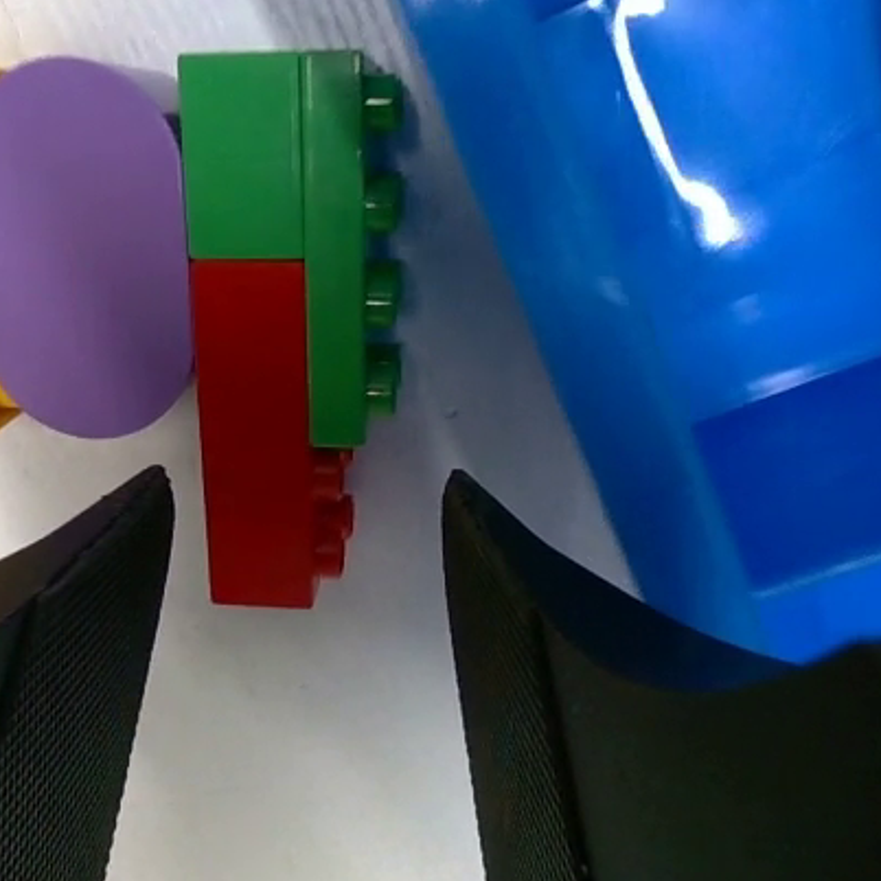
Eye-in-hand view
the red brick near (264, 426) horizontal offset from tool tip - left: 0.7 cm
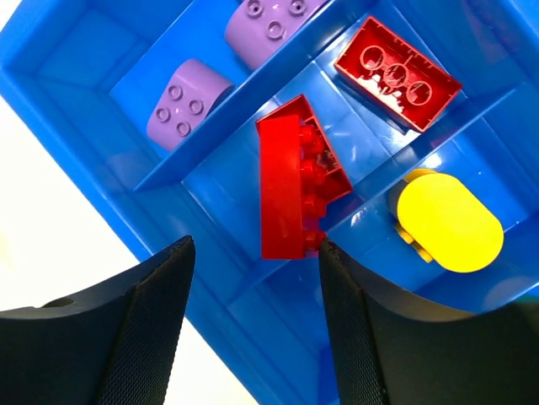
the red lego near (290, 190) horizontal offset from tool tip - right: 1.5 cm
